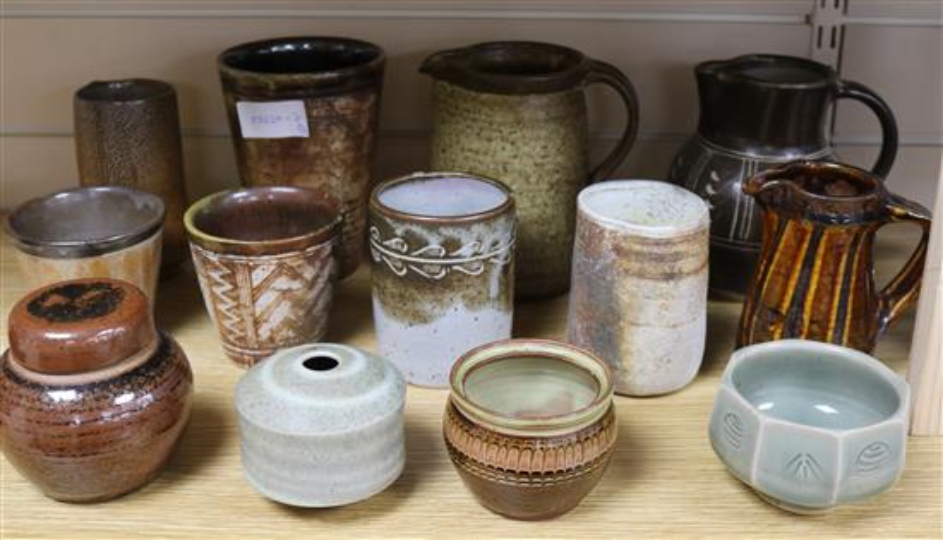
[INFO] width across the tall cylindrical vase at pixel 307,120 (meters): 0.12
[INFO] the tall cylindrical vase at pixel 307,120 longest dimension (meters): 0.18
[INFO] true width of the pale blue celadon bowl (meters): 0.12
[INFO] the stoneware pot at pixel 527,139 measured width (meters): 0.16
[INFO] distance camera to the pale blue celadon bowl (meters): 1.09
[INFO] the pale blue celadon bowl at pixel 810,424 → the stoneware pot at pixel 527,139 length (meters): 0.30
